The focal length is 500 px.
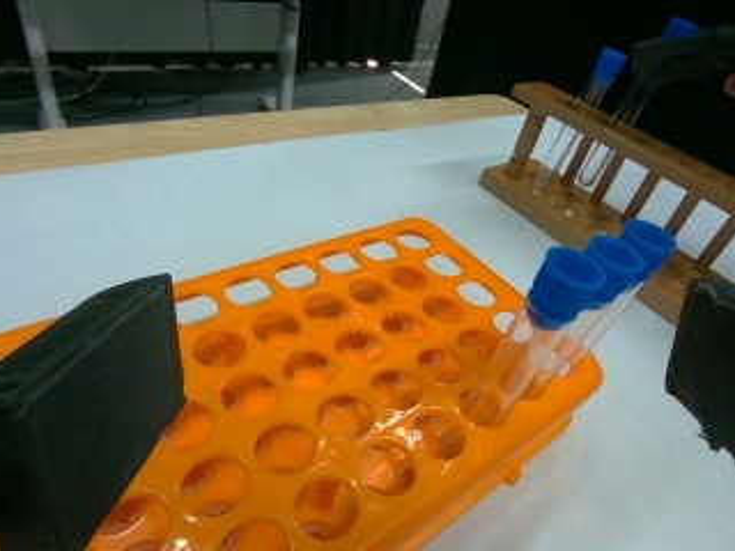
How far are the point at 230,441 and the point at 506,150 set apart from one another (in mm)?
414

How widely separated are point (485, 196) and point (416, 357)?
244 mm

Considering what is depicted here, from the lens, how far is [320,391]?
0.170m

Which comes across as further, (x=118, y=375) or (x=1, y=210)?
(x=1, y=210)

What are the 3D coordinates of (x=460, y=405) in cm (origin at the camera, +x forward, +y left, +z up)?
(17.9, -3.4, -4.7)

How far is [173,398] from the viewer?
0.272 feet

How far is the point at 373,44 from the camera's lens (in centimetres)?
245.7

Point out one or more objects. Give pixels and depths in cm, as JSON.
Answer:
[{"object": "orange plastic grid rack", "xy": [350, 379], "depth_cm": 17.5}]

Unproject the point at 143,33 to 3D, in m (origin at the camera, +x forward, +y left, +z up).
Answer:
(1.496, 0.669, 0.725)

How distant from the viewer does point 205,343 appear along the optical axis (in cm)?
18.0

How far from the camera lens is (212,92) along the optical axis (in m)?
1.944

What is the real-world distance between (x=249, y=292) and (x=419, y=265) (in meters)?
0.080

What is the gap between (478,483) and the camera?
0.161m

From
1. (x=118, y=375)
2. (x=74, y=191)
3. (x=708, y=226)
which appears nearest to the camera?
(x=118, y=375)

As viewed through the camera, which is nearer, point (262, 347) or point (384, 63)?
point (262, 347)

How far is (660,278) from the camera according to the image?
1.077 ft

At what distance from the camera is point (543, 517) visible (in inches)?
7.90

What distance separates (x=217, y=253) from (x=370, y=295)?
0.114 metres
